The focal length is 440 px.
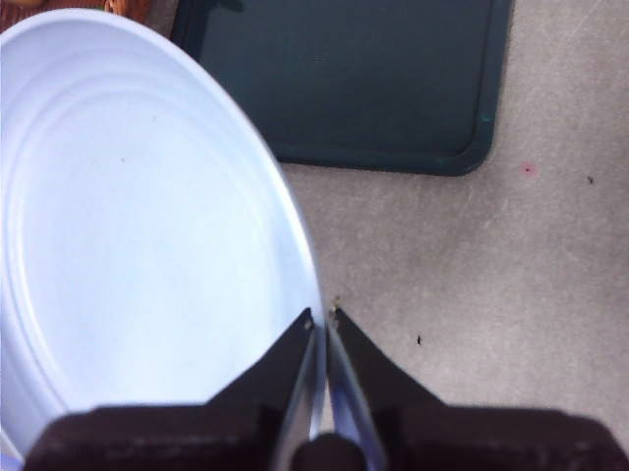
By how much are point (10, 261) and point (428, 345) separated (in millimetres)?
236

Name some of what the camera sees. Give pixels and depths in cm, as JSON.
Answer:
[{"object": "blue plate", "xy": [138, 226], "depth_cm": 17.7}]

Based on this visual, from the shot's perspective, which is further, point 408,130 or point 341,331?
point 408,130

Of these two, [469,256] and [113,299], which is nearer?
[113,299]

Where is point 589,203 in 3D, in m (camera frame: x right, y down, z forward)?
(0.169, -0.019, 0.283)

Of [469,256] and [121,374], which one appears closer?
[121,374]

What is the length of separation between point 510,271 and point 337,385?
0.216 m

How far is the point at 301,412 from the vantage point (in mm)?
96

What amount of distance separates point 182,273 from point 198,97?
0.068 metres

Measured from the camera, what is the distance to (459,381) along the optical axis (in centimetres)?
28.3

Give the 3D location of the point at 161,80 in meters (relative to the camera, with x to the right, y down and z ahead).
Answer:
(-0.054, -0.051, 0.148)

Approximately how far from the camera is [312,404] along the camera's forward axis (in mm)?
116

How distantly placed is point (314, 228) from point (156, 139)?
0.176 m

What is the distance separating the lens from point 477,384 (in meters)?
0.280

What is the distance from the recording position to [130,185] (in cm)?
17.2

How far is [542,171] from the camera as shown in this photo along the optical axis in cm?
29.3

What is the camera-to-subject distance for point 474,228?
0.977 ft

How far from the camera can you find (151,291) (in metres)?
0.182
